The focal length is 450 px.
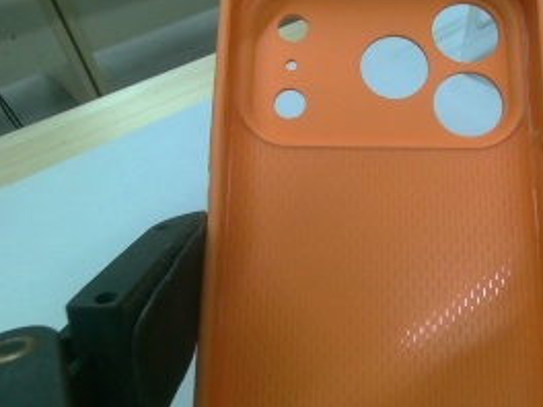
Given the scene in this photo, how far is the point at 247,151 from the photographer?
0.094 meters

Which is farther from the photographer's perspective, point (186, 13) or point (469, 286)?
point (186, 13)

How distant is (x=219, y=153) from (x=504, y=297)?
6.2 cm

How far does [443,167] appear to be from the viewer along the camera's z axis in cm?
8.7

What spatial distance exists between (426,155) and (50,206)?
0.274 metres

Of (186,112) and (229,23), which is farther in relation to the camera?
(186,112)

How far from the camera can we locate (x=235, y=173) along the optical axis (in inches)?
3.68

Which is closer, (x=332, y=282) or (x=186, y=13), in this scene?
(x=332, y=282)

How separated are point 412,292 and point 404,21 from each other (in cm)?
5.8

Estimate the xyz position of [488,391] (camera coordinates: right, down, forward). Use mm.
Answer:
(40, 35, 77)

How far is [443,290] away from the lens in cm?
8.3

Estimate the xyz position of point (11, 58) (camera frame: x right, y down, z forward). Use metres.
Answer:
(-0.682, -0.385, 1.300)

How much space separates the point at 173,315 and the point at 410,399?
45 millimetres

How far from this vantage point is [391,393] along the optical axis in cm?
8.0

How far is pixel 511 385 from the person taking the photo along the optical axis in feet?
0.251

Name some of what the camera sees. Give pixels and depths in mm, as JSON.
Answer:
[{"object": "case", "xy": [385, 272], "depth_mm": 85}]

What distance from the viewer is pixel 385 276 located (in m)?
0.085

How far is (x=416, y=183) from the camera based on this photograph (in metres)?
0.087
